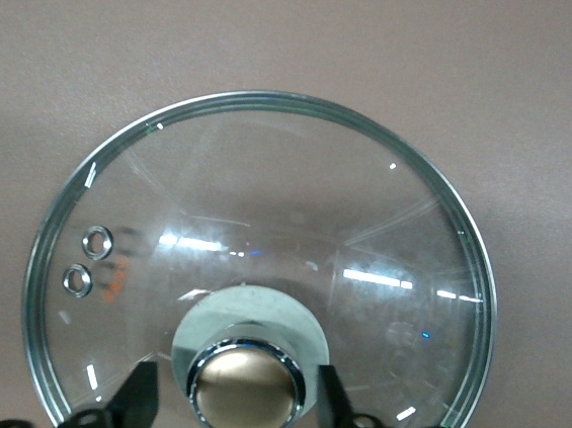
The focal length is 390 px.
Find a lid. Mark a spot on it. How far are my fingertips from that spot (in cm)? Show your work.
Where the fingertips would meet: pixel (236, 395), depth ≈ 16.4 cm
Lid: pixel (252, 238), depth ≈ 20.0 cm
Forward = object depth − fingertip depth = 20.0 − 16.4 = 3.6 cm
Right of the fingertips ≈ 0.6 cm
Down from the fingertips ≈ -6.7 cm
Straight-line distance = √(forward² + right² + down²) = √(3.6² + 0.6² + (-6.7)²) = 7.6 cm
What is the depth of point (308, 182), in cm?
19.5
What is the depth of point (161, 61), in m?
0.187
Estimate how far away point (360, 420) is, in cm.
11.4
